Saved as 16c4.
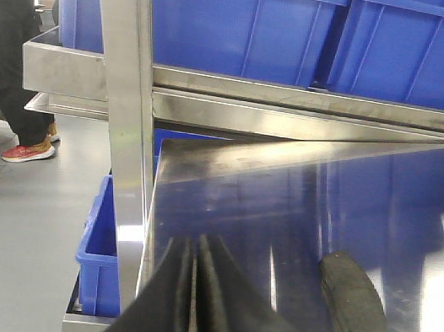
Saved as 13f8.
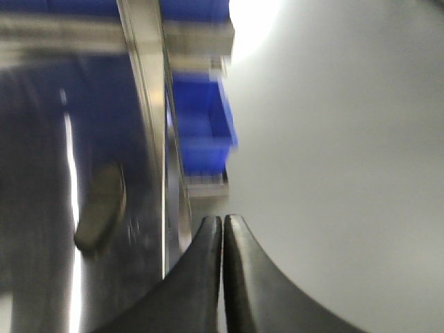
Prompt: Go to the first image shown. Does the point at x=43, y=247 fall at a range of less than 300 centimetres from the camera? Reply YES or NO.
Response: YES

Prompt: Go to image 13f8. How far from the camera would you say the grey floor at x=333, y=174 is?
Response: 156.2 centimetres

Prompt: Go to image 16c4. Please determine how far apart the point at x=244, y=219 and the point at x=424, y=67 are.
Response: 48.0 centimetres

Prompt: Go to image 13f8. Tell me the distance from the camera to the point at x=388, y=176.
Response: 158.3 centimetres

